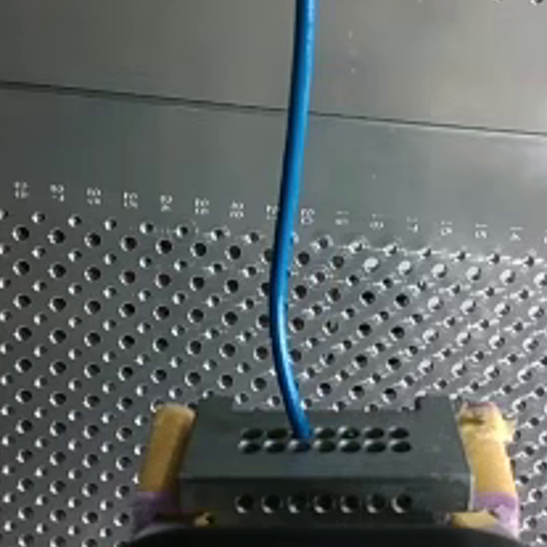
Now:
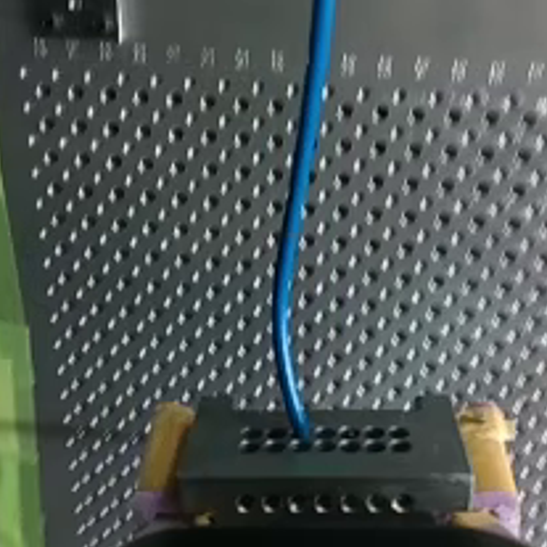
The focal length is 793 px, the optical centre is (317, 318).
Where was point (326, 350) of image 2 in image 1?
[83, 476]
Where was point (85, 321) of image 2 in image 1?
out of view
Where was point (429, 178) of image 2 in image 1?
[180, 305]
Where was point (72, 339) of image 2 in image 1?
out of view
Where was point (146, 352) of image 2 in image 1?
out of view
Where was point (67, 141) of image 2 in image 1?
out of view
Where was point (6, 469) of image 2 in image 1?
out of view
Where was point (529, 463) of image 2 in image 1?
out of view
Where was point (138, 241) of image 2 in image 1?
out of view
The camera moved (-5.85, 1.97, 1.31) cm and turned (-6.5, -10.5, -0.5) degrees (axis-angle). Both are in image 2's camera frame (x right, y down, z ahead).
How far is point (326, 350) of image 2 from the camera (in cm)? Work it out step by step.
Match in image 1: (83, 476)
Lens distortion: small
Without the rotation = (83, 476) rotated by (6.5, 10.5, 0.5) degrees = (236, 379)
Parallax in x = 236 - 326 = -90 px
Pixels from centre = 236 - 317 = -81 px
Depth = (focal length * move right - pixels from centre * move ahead) / parallax = (793 * (-5.85) - (-81) * 1.31) / (-90) = (-4639.05 - (-106.11)) / (-90) = -4532.94 / (-90) = 50.4 cm
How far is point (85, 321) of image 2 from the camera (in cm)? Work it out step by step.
Match in image 1: out of view, so can't triangulate
Depth by eye ≈ 53.3 cm
